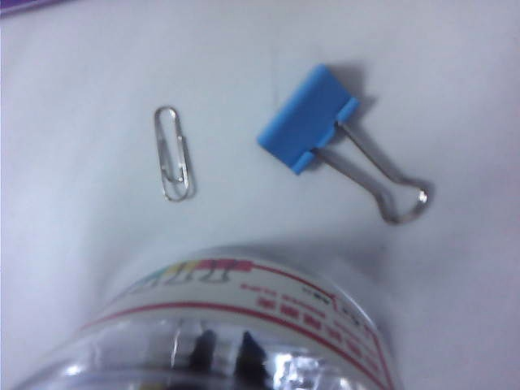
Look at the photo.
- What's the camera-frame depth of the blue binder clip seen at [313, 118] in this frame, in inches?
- 3.8 inches
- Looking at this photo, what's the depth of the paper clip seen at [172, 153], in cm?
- 11.0 centimeters
